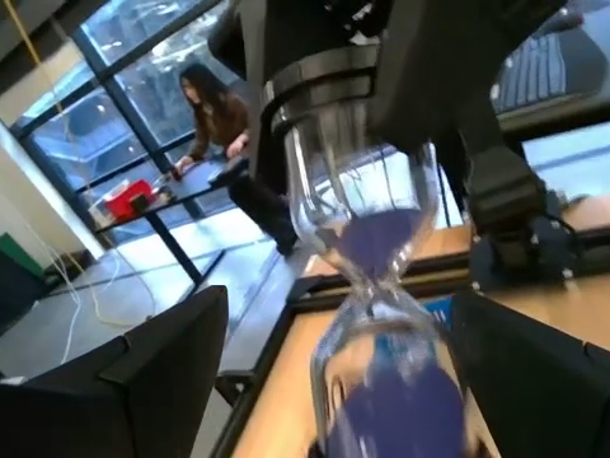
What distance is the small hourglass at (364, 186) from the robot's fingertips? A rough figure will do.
4 centimetres, roughly.

